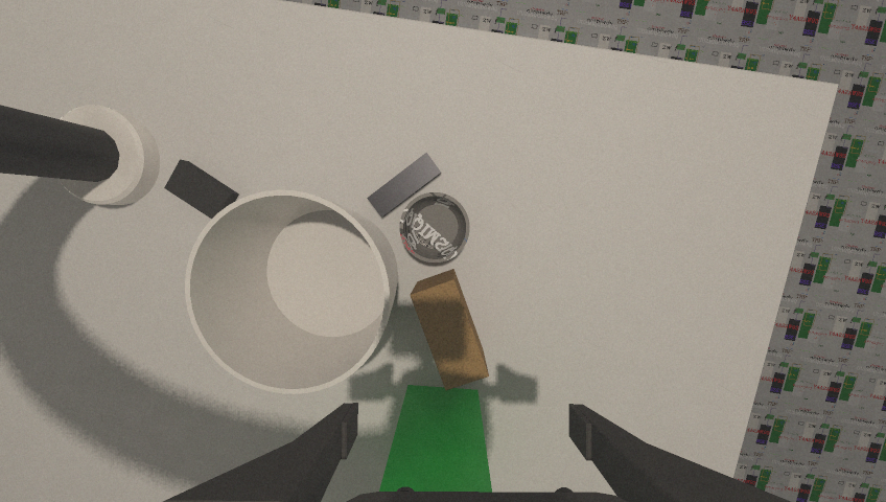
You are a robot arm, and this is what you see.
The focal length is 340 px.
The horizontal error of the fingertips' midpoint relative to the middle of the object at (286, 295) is 0.127 m.
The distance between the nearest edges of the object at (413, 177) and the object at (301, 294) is 0.009 m.
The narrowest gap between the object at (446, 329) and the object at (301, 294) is 0.013 m.
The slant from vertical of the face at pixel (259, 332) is 6 deg.
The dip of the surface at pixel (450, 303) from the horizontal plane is 0 deg.
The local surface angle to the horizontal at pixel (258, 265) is 83 deg.
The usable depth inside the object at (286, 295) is 0.086 m.
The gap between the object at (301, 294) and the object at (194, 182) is 0.048 m.
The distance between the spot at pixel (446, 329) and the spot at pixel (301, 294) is 0.155 m.
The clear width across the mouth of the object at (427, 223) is 0.056 m.
